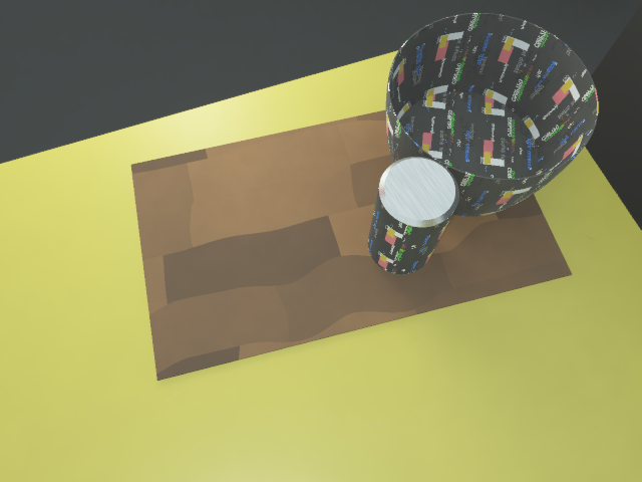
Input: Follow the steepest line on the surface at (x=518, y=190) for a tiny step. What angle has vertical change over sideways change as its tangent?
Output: 86°
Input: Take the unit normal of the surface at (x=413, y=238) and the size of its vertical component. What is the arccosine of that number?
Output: 90°
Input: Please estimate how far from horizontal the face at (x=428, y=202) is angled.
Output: 0°
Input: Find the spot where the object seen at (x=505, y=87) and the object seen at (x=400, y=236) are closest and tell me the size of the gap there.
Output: 0.3 inches
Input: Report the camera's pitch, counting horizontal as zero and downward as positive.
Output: 67°
